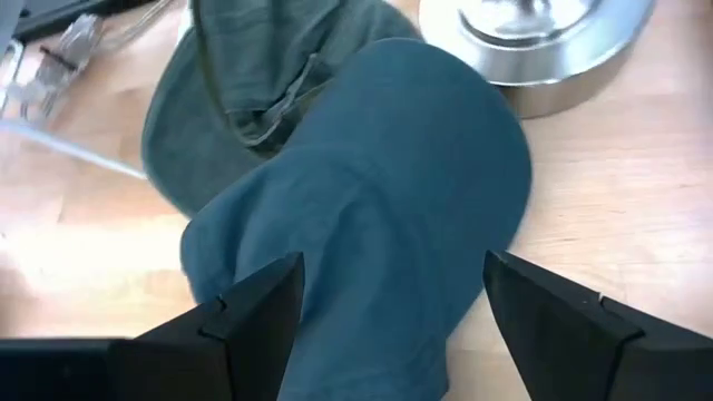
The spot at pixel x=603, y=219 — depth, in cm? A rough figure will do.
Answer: 22 cm
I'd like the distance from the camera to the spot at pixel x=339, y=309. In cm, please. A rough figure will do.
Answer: 18 cm
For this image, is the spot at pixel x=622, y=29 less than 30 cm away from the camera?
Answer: yes
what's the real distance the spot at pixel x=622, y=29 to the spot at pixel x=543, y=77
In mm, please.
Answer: 48 mm
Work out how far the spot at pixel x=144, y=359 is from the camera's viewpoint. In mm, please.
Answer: 39 mm
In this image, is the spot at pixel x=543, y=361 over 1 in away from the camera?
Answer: yes
